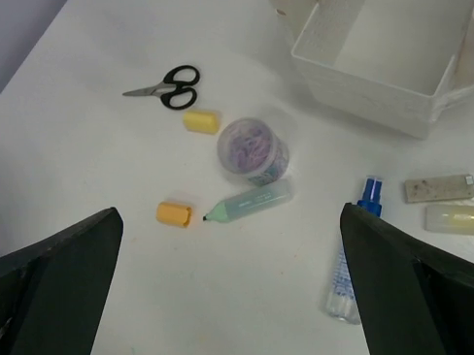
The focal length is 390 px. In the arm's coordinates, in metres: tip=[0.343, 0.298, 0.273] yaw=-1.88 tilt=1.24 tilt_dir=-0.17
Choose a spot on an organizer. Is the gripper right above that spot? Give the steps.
Organizer: pixel (407, 21)
Spot straight below the gripper: (334, 263)
Gap right in the picture ≈ 0.098 m
Gap up in the picture ≈ 0.233 m
Picture right, in the arm's axes = (cos(yaw), sin(yaw)) = (cos(-1.88), sin(-1.88)) = (-0.304, -0.953)
Picture up, in the arm's axes = (-sin(yaw), cos(yaw)) = (0.953, -0.304)
Move = gap right · picture right + gap up · picture up = 0.098 · (-0.304, -0.953) + 0.233 · (0.953, -0.304) = (0.192, -0.164) m
Goal = tip + move = (0.343, 0.298) + (0.192, -0.164) = (0.535, 0.134) m
Length of the move = √(0.192² + (-0.164)²) = 0.253 m
Lined up (within 0.02 m)? 0.253 ≥ 0.02, so no
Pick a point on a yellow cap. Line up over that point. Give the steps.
Yellow cap: pixel (171, 214)
Spot straight below the gripper: (334, 263)
Gap right in the picture ≈ -0.171 m
Gap up in the picture ≈ 0.058 m
Picture right, in the arm's axes = (cos(yaw), sin(yaw)) = (cos(-1.88), sin(-1.88)) = (-0.304, -0.953)
Picture up, in the arm's axes = (-sin(yaw), cos(yaw)) = (0.953, -0.304)
Move = gap right · picture right + gap up · picture up = -0.171 · (-0.304, -0.953) + 0.058 · (0.953, -0.304) = (0.107, 0.145) m
Goal = tip + move = (0.343, 0.298) + (0.107, 0.145) = (0.450, 0.443) m
Length of the move = √(0.107² + 0.145²) = 0.180 m
Already lined up (within 0.02 m)? 0.180 ≥ 0.02, so no
